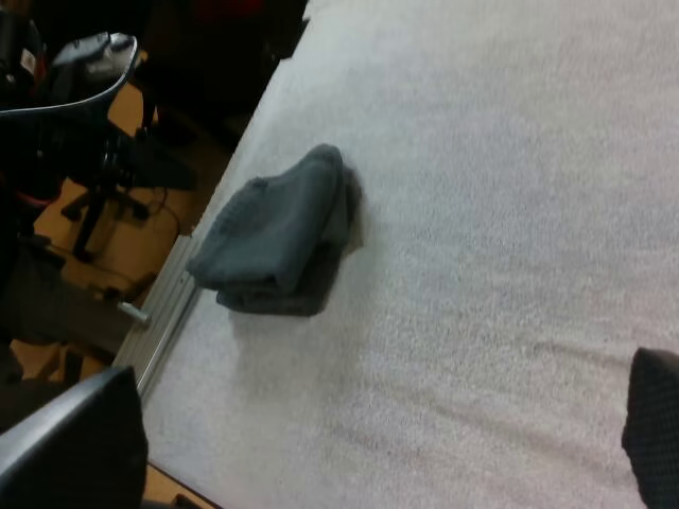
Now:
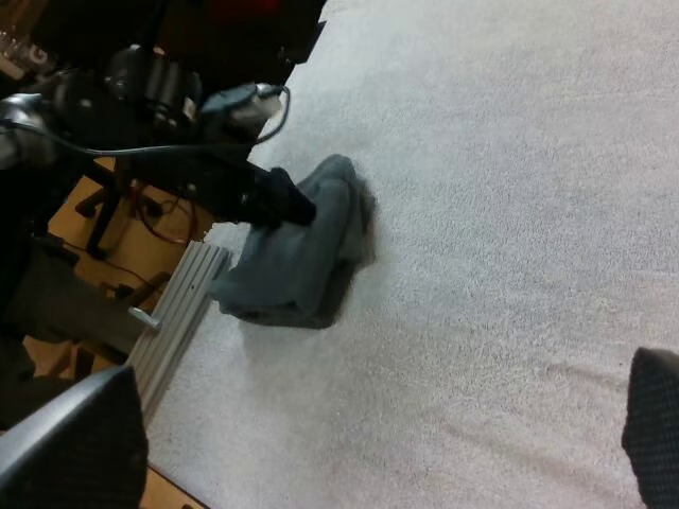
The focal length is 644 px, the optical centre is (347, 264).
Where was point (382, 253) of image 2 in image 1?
[370, 242]
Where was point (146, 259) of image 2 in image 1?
[132, 262]
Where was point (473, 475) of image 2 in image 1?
[464, 453]
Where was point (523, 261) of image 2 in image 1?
[509, 244]
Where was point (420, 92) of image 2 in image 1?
[405, 84]
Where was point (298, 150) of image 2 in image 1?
[285, 143]
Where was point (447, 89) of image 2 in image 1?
[431, 80]
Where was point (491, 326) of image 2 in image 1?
[479, 308]
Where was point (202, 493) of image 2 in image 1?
[195, 482]
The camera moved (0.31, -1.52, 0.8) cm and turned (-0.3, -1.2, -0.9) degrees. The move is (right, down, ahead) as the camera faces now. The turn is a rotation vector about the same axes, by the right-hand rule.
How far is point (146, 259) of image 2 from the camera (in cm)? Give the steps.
In image 1: (132, 262)
Lens distortion: small
With the camera's turn undone = (132, 262) rotated by (0.3, 1.2, 0.9) degrees = (147, 255)
Disparity in y = 255 − 259 = -4 px, too small to triangulate
Depth by eye ≈ 249.2 cm
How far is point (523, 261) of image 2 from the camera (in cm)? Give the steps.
In image 1: (509, 244)
Lens distortion: small
With the camera's turn undone = (509, 244) rotated by (0.3, 1.2, 0.9) degrees = (524, 243)
Disparity in y = 243 − 261 = -18 px
Pixels from centre = 243 − 264 = -21 px
Depth = (focal length × move down − pixels from centre × move ahead) / disparity = (644 × (-1.52) − (-21) × 0.8) / (-18) = (-978.88 − (-16.8)) / (-18) = -962.08 / (-18) = 53.4 cm
